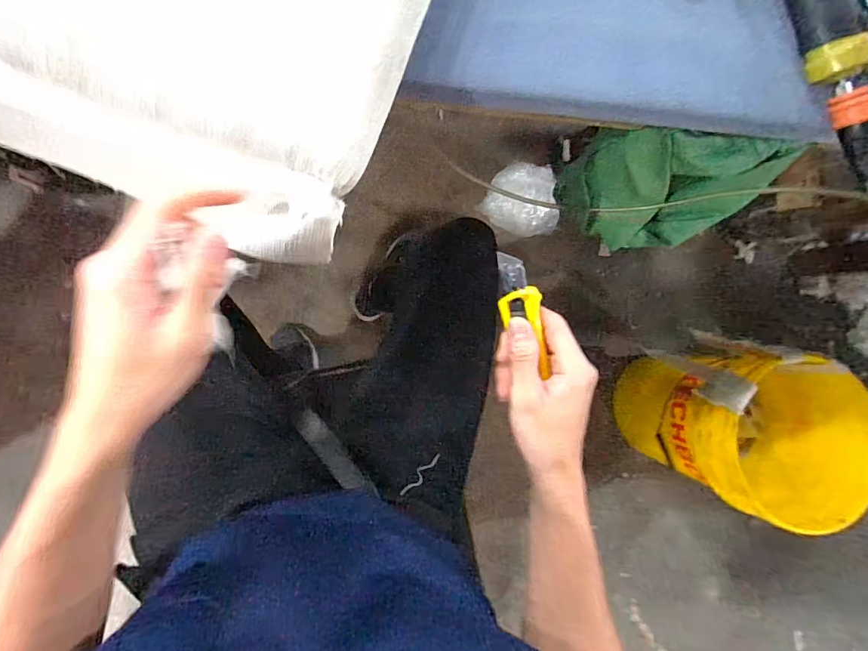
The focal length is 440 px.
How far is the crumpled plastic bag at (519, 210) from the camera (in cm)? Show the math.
Opposite edges: (477, 209), (558, 209)
Actual size: about 19.3 cm
Size in the image = 558 - 477 = 81 px
Depth = focal length * actual size / size in the image = 440 * 19.3 / 81 = 104.8 cm
